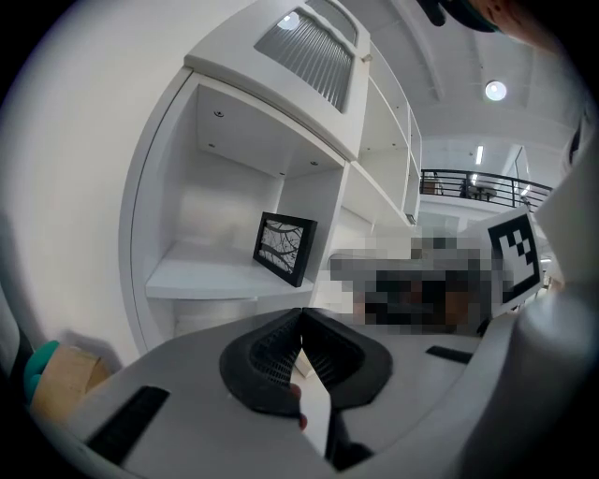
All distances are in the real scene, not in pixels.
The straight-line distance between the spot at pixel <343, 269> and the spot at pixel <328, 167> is two hundred twenty-four millimetres.
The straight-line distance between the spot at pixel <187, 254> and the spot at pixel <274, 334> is two hundred fifty-three millimetres.
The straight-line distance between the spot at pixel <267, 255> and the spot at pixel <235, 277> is ninety-three millimetres.
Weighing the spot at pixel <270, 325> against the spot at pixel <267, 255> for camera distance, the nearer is the spot at pixel <270, 325>.
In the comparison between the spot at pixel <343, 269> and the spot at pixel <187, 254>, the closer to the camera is the spot at pixel <343, 269>.
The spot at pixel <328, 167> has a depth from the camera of two hundred sixty-six millimetres.
